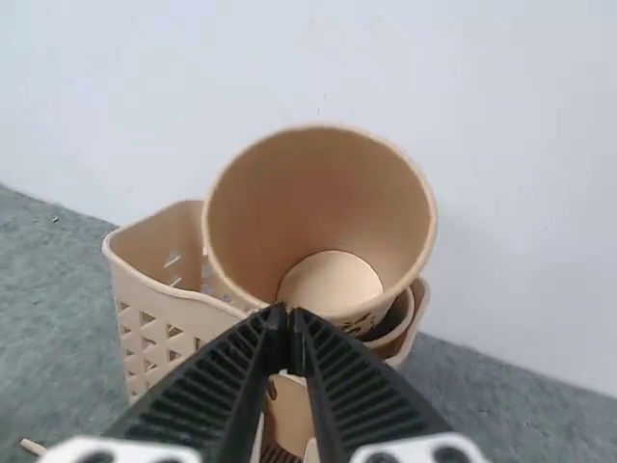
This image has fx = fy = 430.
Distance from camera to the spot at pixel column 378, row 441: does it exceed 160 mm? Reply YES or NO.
NO.
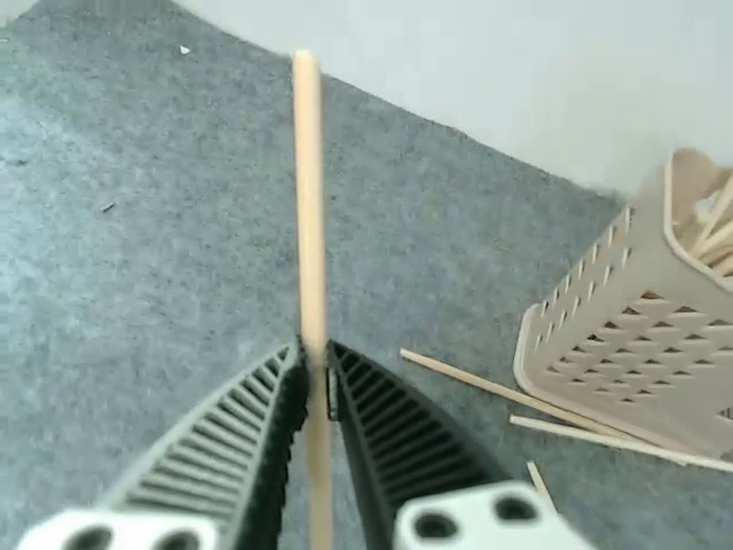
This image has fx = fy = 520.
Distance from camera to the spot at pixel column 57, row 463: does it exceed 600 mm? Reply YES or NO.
NO.
